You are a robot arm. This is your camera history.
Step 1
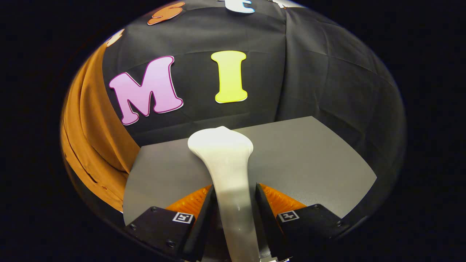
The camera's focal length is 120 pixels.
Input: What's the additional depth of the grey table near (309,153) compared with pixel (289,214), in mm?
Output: About 133mm
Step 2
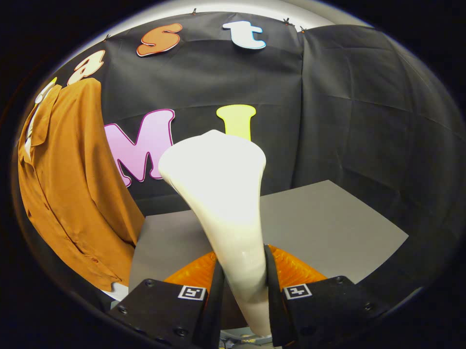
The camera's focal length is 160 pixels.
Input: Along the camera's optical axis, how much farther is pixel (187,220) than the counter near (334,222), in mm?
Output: About 81mm
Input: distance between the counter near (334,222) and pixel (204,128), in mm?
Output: About 608mm
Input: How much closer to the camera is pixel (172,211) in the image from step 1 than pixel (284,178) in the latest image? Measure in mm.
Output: 867mm
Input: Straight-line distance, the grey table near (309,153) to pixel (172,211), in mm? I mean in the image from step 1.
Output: About 233mm
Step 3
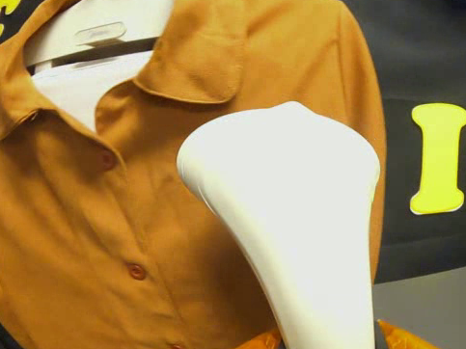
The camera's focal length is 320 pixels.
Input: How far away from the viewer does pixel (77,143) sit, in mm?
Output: About 213mm
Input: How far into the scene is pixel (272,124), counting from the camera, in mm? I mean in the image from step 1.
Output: About 276mm
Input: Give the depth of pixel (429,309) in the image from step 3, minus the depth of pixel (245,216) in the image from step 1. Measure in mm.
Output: 184mm
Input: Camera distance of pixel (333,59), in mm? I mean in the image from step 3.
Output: About 218mm
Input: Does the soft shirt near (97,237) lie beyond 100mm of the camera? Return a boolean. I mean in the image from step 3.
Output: True
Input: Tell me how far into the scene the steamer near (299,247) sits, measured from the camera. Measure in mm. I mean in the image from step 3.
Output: About 104mm
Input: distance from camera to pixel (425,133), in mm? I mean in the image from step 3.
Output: About 677mm
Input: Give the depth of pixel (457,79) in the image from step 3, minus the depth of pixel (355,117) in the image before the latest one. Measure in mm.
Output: 101mm
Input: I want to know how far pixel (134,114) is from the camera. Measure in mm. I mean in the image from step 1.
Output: About 427mm
